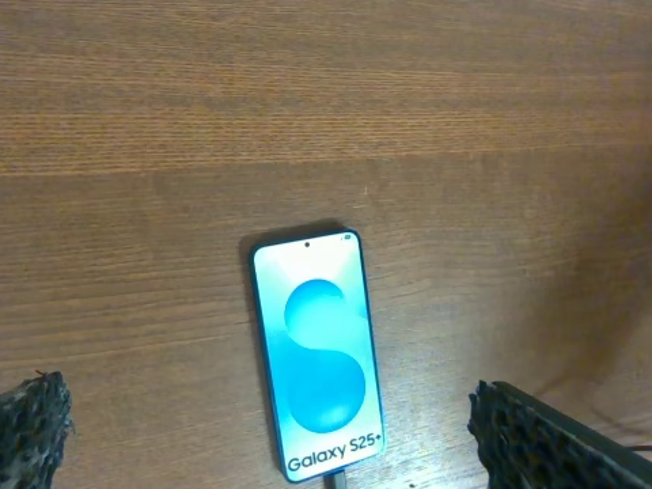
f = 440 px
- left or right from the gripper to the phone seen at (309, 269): right
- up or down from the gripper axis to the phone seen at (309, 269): down
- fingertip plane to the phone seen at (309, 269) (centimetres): 17.7
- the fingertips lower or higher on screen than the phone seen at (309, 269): lower
